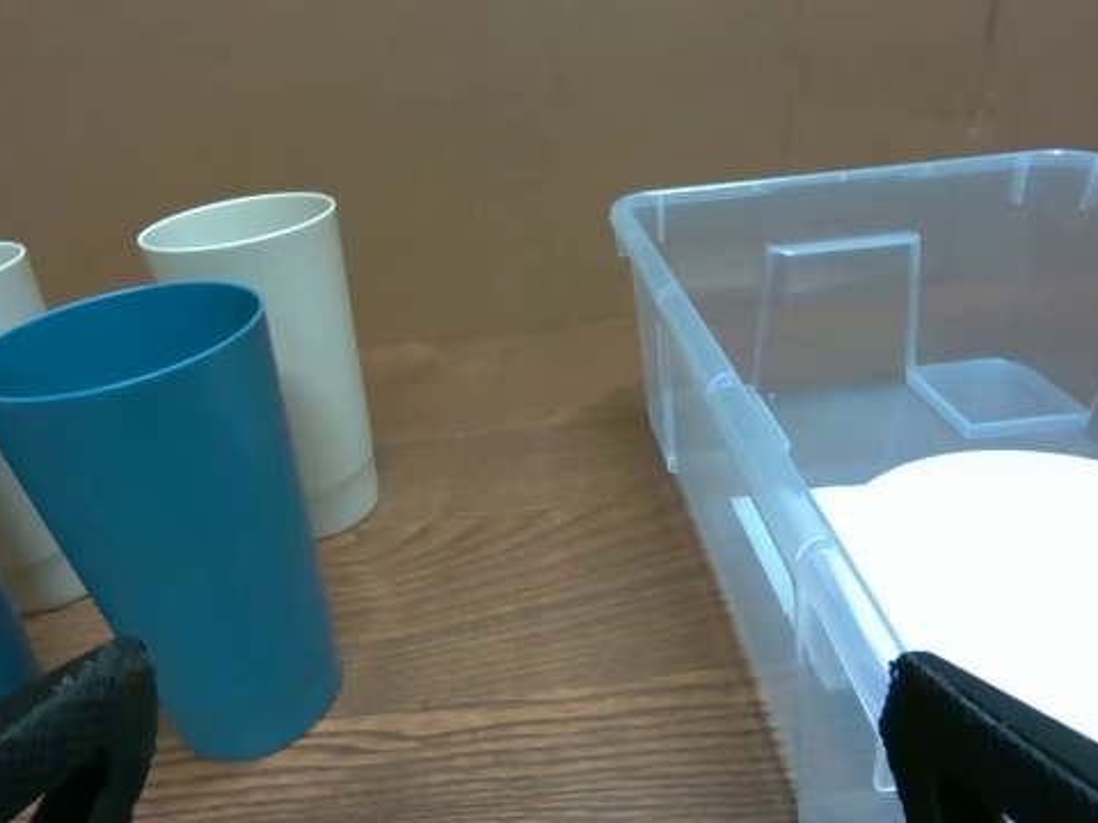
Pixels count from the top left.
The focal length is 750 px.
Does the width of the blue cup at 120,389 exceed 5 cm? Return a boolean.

true

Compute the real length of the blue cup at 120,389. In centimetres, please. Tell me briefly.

17.7 cm end to end.

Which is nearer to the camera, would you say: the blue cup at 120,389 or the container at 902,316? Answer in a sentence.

That would be the blue cup.

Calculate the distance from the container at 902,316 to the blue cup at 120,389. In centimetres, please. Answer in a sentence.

It comes to 42.8 cm.

